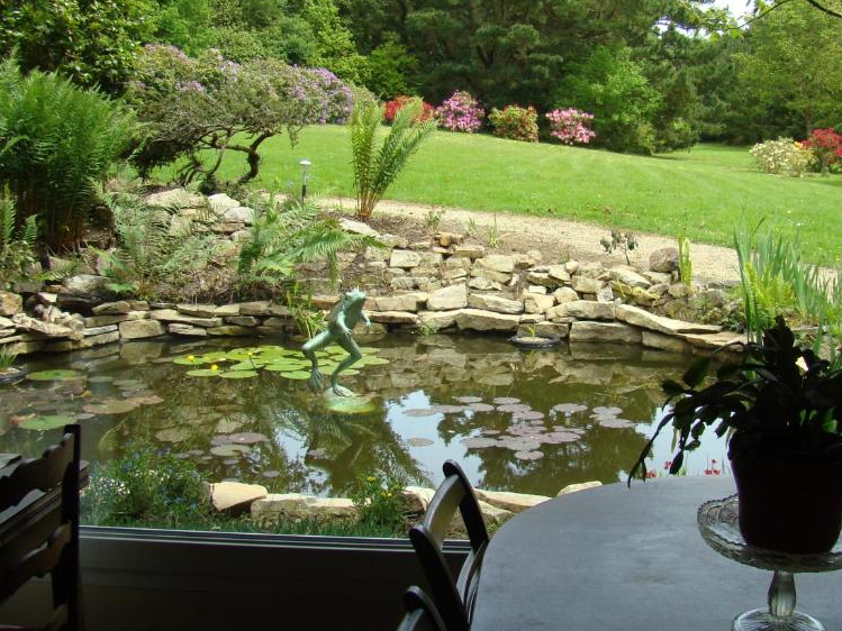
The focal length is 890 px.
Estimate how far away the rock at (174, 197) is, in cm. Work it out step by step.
Edge pixels: (145, 198), (203, 198)
Real span ~ 32.3 cm
Apparent span = 203 - 145 = 58 px
Depth = focal length * real span / apparent span = 890 * 32.3 / 58 = 495.6 cm
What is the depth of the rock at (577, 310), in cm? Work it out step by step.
Edge pixels: (546, 311), (615, 312)
Real span ~ 36.1 cm
Apparent span = sqrt((615 - 546)**2 + (312 - 311)**2) = 69 px
Depth = focal length * real span / apparent span = 890 * 36.1 / 69 = 465.6 cm
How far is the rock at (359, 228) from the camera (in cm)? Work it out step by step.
Edge pixels: (339, 222), (379, 234)
Real span ~ 21.8 cm
Apparent span = sqrt((379 - 339)**2 + (234 - 222)**2) = 42 px
Depth = focal length * real span / apparent span = 890 * 21.8 / 42 = 462.0 cm
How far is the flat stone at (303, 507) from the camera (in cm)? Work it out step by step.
Edge pixels: (250, 505), (355, 505)
Real span ~ 30.8 cm
Apparent span = 355 - 250 = 105 px
Depth = focal length * real span / apparent span = 890 * 30.8 / 105 = 261.1 cm
